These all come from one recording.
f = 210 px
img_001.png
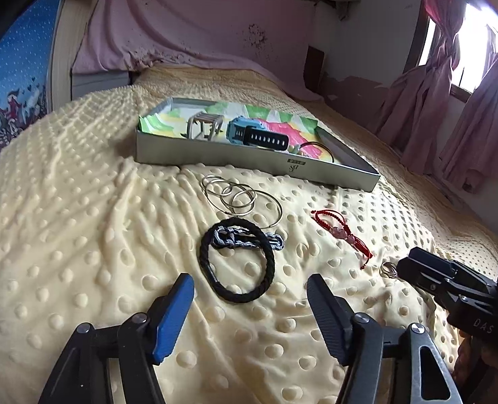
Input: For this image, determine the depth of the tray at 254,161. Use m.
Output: 0.226
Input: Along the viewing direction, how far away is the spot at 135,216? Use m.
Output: 0.134
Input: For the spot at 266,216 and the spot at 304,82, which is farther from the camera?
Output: spot at 304,82
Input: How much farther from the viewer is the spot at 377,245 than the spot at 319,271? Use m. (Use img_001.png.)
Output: 0.043
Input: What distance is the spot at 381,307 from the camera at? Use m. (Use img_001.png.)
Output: 0.121
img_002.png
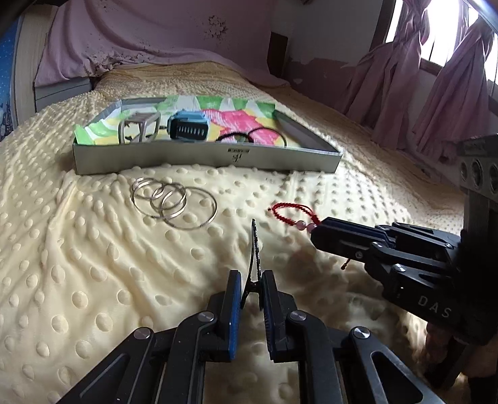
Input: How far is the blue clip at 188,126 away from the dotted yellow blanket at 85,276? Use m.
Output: 0.166
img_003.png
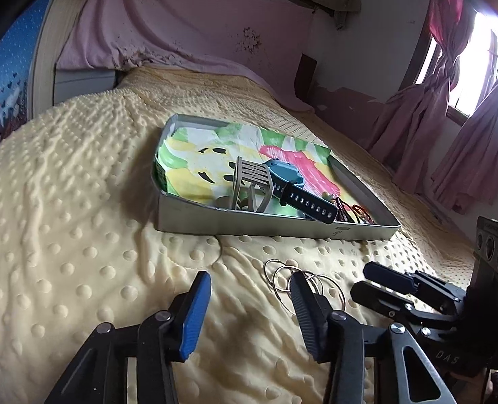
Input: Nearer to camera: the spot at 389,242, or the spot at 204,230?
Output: spot at 204,230
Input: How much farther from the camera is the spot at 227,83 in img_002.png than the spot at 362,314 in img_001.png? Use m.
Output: 0.789
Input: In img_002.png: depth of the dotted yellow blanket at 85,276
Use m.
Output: 0.089
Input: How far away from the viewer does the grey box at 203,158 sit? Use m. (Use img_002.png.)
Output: 0.208
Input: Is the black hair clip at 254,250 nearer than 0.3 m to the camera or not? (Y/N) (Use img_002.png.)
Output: Y
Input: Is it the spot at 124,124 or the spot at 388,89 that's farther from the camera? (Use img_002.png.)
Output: spot at 388,89
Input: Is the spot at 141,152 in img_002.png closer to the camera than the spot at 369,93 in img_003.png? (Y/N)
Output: Y
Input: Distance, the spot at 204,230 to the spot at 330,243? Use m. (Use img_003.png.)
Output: 0.136
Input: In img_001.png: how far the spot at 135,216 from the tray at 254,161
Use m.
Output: 0.138
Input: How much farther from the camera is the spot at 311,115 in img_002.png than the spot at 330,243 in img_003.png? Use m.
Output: 0.742
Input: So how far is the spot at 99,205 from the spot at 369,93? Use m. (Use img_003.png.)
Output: 1.551
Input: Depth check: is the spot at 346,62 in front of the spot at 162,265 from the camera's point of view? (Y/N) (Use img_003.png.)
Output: N
